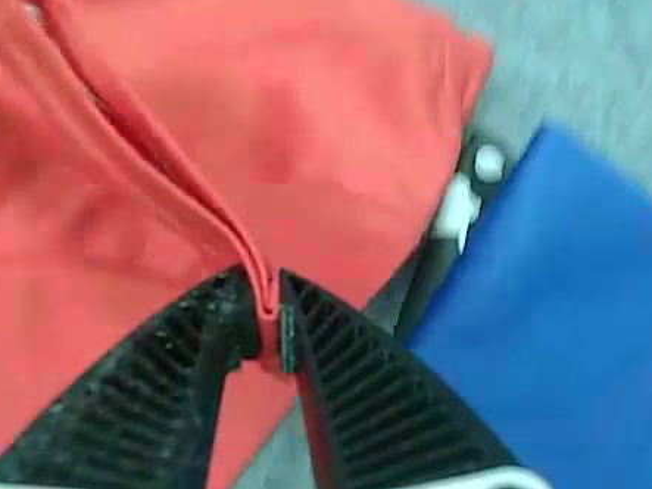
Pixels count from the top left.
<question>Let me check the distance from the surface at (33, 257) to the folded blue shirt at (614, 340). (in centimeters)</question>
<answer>~20.4 centimeters.</answer>
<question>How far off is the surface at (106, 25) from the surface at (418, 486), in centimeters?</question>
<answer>~18.3 centimeters.</answer>
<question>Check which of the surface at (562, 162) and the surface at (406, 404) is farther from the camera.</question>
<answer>The surface at (562, 162).</answer>
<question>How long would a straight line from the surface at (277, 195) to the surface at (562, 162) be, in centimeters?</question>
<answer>~10.5 centimeters.</answer>
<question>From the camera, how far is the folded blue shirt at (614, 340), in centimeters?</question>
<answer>~24.9 centimeters.</answer>
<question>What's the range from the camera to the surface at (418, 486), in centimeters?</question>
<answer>~8.3 centimeters.</answer>
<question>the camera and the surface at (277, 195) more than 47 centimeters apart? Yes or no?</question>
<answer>No.</answer>
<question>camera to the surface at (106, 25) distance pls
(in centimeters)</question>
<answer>~21.2 centimeters.</answer>
